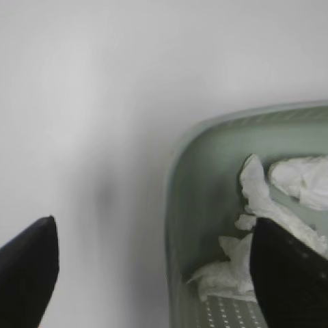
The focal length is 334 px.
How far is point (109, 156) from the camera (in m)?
0.24
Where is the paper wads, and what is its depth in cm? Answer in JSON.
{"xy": [315, 183], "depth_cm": 23.0}
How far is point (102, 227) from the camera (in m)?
0.25
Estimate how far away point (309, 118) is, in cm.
23.6
